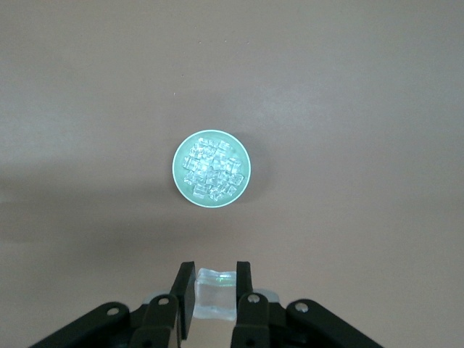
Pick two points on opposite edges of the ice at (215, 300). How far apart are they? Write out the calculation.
True size ≈ 2.5 cm
Opposite edges: (214, 318), (217, 272)
Apparent size = √((217 − 214)² + (318 − 272)²) = 46 px
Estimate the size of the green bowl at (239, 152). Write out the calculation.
True size ≈ 13.5 cm
Opposite edges: (172, 168), (250, 168)
Apparent size = 250 − 172 = 78 px
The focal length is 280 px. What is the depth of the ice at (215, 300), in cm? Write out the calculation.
Depth = focal length × true size ÷ apparent size = 280 × 2.5 ÷ 46 = 15.2 cm
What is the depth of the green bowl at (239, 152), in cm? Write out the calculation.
Depth = focal length × true size ÷ apparent size = 280 × 13.5 ÷ 78 = 48.5 cm
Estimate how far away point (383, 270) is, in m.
0.56
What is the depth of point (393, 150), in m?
0.53
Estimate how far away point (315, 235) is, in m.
0.55
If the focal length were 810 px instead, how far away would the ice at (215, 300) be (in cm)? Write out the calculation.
Depth = focal length × true size ÷ apparent size = 810 × 2.5 ÷ 46 = 44.0 cm
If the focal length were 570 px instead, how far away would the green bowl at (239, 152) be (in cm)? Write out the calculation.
Depth = focal length × true size ÷ apparent size = 570 × 13.5 ÷ 78 = 98.7 cm
